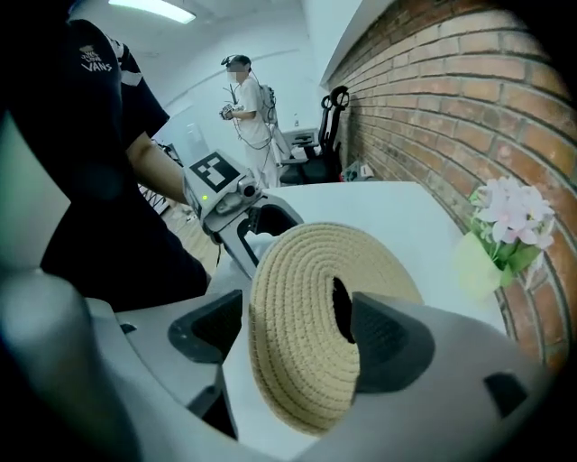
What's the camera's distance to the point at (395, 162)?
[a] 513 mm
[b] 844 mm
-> [a] 513 mm
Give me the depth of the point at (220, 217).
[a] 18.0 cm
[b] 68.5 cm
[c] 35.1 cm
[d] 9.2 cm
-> [a] 18.0 cm
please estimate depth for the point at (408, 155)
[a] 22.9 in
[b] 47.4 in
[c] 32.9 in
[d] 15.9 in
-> [d] 15.9 in
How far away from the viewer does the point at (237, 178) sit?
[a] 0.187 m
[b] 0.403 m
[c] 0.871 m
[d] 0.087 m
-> [a] 0.187 m
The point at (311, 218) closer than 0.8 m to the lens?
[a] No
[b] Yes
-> [b] Yes
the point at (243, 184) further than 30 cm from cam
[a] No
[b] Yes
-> [a] No
